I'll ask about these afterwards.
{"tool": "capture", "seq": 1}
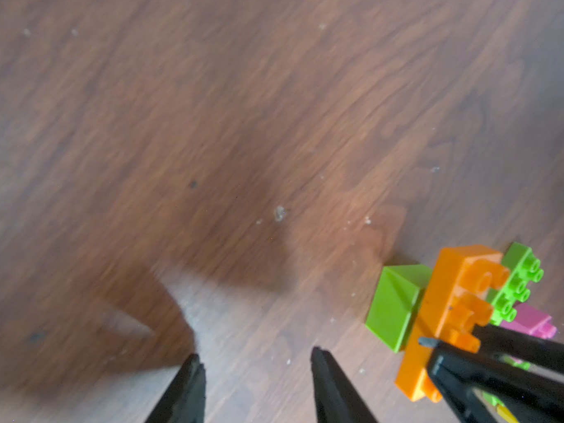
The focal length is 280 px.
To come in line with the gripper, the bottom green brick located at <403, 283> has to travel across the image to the left.
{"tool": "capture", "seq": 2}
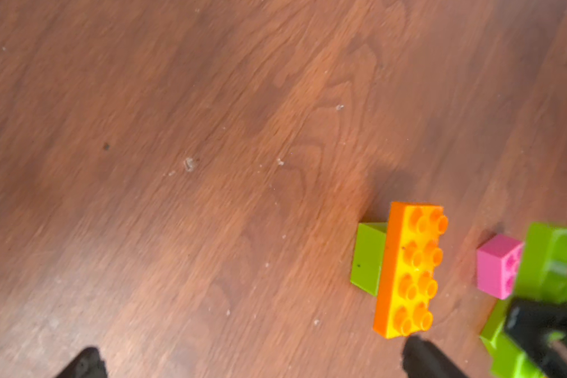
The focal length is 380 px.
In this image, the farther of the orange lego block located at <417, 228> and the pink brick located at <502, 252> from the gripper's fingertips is the pink brick.
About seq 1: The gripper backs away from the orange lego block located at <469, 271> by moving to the left.
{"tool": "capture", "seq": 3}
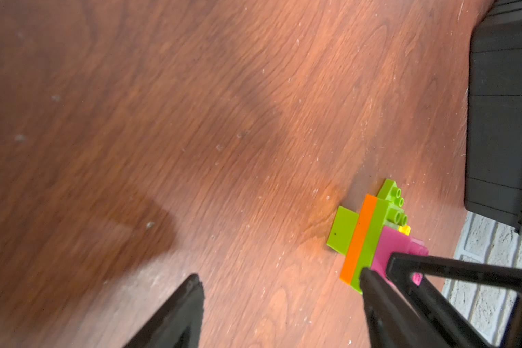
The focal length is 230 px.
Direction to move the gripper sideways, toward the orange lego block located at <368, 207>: right.
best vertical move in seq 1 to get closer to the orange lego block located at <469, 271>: up
